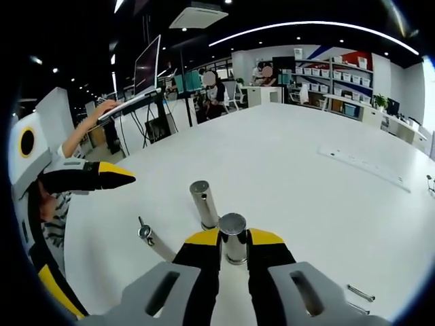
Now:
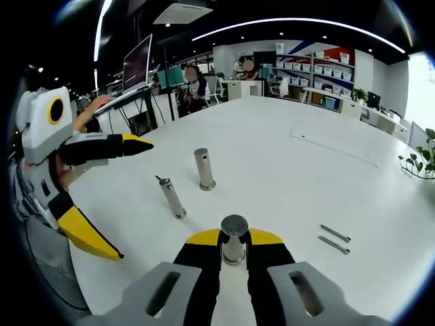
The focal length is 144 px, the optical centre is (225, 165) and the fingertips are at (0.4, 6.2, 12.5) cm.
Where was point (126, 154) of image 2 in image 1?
[105, 187]
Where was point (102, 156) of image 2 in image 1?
[81, 188]
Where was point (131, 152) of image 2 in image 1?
[111, 185]
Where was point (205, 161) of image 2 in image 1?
[206, 199]
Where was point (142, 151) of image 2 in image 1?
[124, 183]
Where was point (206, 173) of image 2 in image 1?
[210, 212]
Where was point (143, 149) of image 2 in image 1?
[124, 181]
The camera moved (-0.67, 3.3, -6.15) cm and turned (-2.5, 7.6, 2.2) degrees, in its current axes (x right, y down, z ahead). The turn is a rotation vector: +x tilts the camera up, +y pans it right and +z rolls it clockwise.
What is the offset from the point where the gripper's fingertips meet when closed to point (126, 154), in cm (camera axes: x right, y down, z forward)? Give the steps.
In image 1: (105, 187)
Lens distortion: too large to triangulate
Depth ≈ 15.5 cm
Right of the camera ≈ -13.1 cm
Down from the camera ≈ -1.5 cm
Offset = (right, down, depth) - fingertips = (-13.1, -1.5, 15.5) - (0.4, 6.2, 12.5) = (-13.5, -7.7, 3.0) cm
Would the fingertips close on that exact spot? no
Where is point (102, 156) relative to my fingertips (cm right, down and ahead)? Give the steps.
In image 1: (81, 188)
Lens distortion: too large to triangulate
Depth ≈ 13.2 cm
Right of the camera ≈ -15.6 cm
Down from the camera ≈ -1.2 cm
Offset = (right, down, depth) - fingertips = (-15.6, -1.2, 13.2) - (0.4, 6.2, 12.5) = (-16.0, -7.4, 0.7) cm
Would the fingertips close on that exact spot? no
